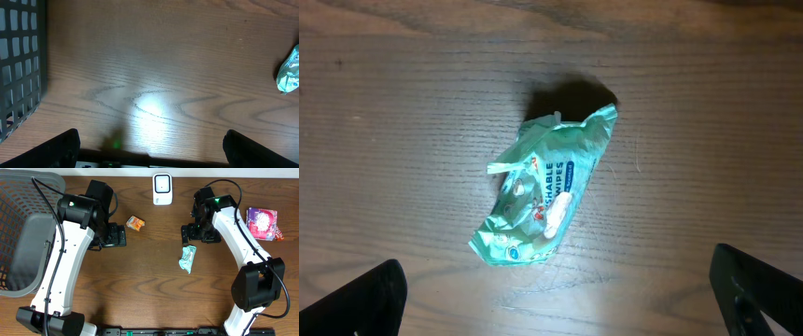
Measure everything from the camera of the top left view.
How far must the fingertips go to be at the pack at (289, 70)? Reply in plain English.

Measured at the fingertips, my distance to the pack at (289, 70) is 364 millimeters.

